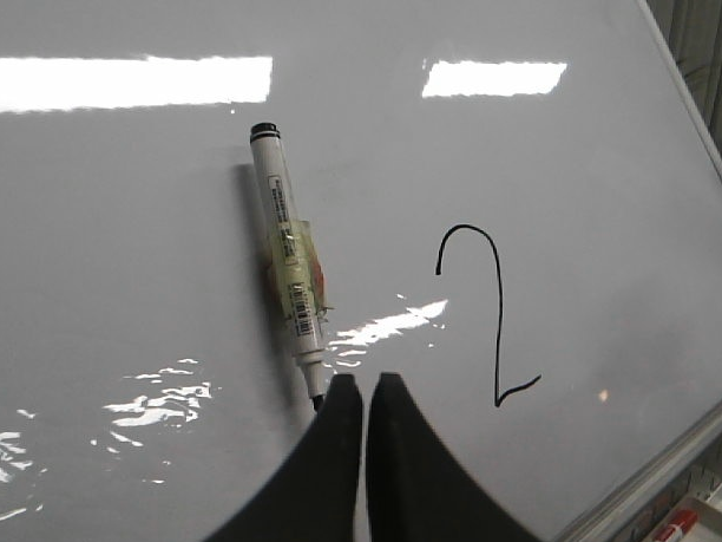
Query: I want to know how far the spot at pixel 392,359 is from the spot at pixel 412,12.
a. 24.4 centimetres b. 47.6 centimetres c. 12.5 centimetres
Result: a.
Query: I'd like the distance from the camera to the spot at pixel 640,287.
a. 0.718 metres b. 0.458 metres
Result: b.
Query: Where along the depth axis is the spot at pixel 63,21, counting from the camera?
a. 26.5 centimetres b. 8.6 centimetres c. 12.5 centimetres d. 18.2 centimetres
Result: a.
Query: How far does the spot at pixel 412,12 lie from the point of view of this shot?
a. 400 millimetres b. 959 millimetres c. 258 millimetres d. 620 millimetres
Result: a.
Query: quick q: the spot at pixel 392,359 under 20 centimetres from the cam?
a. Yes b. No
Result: b.
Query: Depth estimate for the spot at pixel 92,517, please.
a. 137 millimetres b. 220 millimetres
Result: b.
